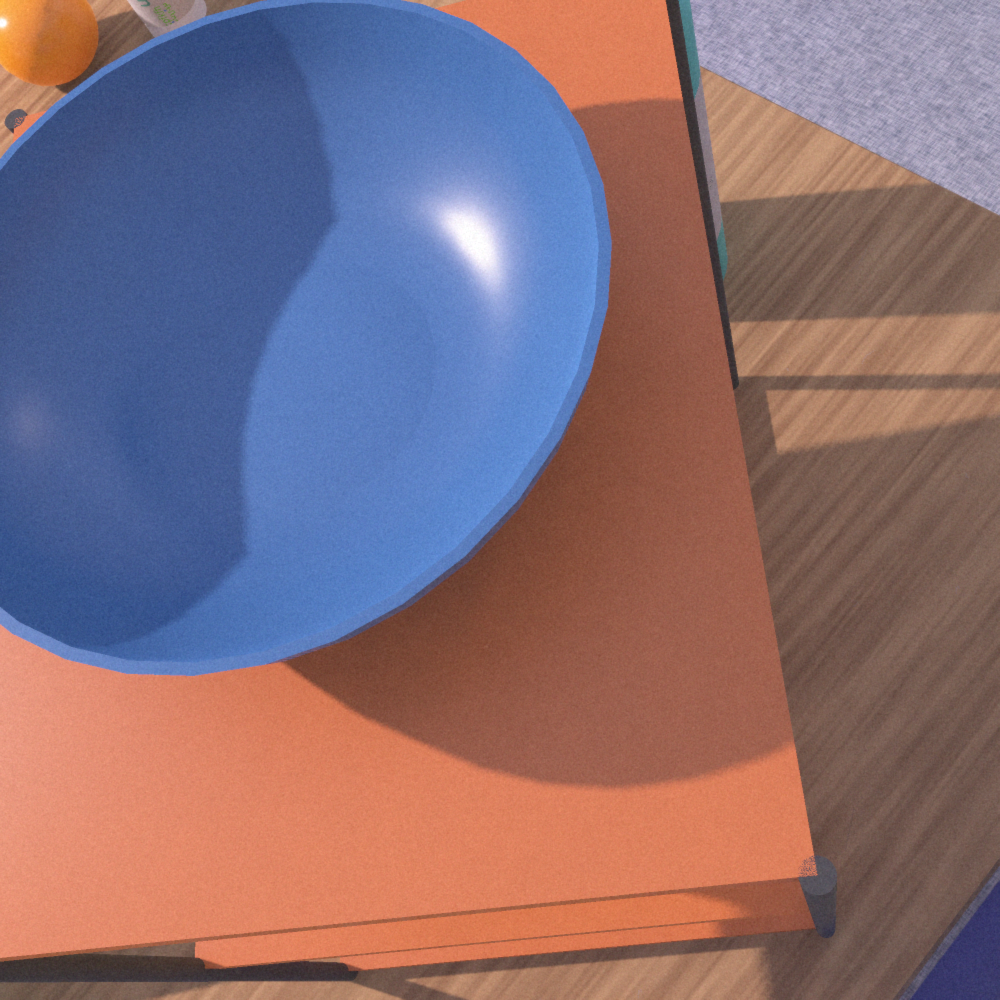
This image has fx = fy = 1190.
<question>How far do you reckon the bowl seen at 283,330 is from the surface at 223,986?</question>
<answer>37.8 cm.</answer>
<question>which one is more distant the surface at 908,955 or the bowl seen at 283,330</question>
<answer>The surface at 908,955.</answer>
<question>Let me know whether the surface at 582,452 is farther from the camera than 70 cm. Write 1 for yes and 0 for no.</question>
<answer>0</answer>
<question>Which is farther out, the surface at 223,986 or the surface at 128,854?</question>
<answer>The surface at 223,986.</answer>
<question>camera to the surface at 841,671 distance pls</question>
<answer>56.0 cm.</answer>
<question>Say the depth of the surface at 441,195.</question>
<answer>33.5 cm.</answer>
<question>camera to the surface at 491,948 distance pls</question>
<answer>54.3 cm.</answer>
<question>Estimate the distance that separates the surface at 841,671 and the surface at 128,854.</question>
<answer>36.4 cm.</answer>
